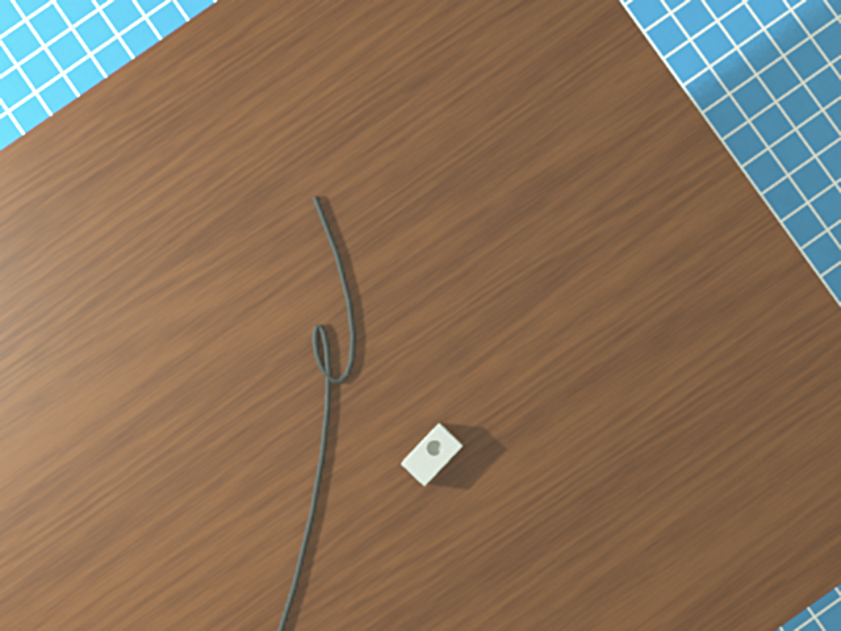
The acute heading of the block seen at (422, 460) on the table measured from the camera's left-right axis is 46°.
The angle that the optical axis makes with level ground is 88°.
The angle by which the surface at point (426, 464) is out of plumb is 90°.
